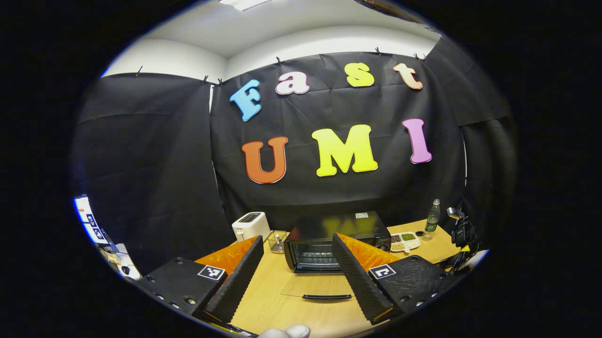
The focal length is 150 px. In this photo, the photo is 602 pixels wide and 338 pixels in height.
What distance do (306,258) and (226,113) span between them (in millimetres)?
1119

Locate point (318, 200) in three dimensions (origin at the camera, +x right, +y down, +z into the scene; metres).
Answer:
(0.104, 0.175, 0.801)

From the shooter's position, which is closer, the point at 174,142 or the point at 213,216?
the point at 174,142

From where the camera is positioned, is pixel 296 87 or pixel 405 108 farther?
pixel 296 87

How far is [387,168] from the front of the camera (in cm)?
70.5

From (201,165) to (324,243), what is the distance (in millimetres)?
899

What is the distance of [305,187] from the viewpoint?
81.8 cm

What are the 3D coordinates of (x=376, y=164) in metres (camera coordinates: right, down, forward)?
(0.416, -0.049, 0.729)

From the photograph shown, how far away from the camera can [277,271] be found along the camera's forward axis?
462 mm

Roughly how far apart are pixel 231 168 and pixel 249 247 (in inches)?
36.18

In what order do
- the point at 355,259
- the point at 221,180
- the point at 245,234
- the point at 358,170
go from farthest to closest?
the point at 221,180 → the point at 358,170 → the point at 245,234 → the point at 355,259

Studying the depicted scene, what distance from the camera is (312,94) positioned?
78.3cm

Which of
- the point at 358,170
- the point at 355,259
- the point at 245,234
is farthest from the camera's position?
the point at 358,170

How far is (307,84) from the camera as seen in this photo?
2.601ft

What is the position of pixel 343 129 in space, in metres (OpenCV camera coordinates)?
(0.242, -0.270, 0.770)

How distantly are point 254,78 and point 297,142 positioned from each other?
676 mm

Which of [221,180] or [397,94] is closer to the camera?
[397,94]

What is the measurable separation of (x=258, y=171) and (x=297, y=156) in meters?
0.260

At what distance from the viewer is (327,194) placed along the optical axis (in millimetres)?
790

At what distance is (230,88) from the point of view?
0.905m

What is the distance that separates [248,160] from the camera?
90.0cm

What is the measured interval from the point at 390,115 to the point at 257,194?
95.8cm

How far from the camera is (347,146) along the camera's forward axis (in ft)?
2.504
